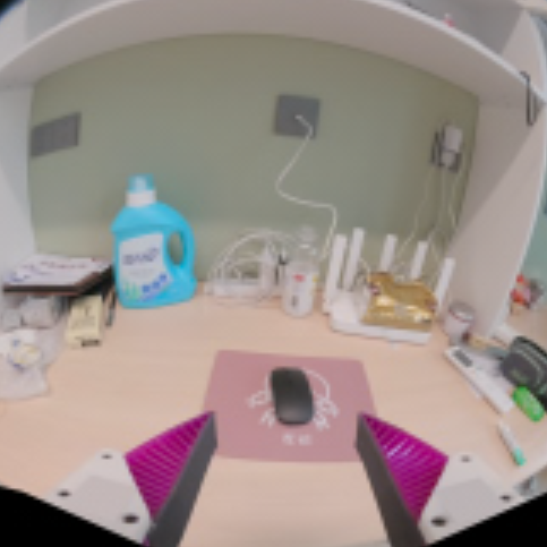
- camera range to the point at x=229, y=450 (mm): 332
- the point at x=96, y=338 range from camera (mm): 473
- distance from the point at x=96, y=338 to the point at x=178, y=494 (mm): 494
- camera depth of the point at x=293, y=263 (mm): 582
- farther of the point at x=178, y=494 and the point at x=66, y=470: point at x=66, y=470
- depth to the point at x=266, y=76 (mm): 533
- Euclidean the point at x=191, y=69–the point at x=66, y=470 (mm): 753
